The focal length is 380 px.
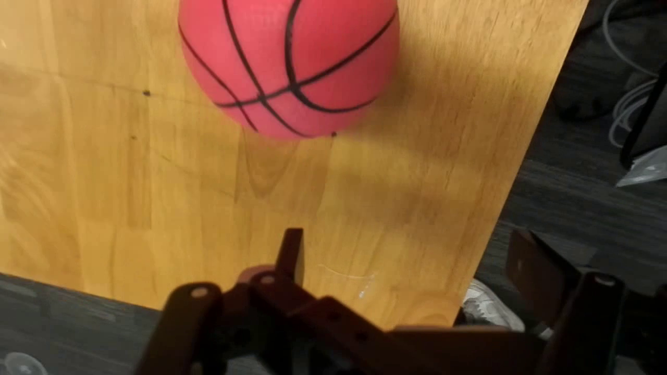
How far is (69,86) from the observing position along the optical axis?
12.44 inches

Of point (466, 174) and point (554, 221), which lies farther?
point (554, 221)

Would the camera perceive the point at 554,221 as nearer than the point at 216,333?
No

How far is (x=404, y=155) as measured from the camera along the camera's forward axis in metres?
0.30

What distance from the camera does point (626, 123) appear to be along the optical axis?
1.05 m

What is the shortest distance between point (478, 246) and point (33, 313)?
2.05m

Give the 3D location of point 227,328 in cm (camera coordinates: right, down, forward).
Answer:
(-3.1, 4.0, 11.0)

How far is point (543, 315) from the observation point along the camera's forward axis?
0.437 ft

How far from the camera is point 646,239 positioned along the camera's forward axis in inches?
46.39

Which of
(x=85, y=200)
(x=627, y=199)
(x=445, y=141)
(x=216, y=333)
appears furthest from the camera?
(x=627, y=199)

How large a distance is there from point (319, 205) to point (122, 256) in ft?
0.70

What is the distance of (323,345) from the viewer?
0.278 feet

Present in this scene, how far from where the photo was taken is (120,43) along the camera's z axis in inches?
11.63

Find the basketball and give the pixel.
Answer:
[307,54]

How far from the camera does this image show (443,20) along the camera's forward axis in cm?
25.9

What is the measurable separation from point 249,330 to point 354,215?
0.22 m

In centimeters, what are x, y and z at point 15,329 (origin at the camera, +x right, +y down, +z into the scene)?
(-146.0, 63.9, 175.1)

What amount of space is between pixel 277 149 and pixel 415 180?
115 mm
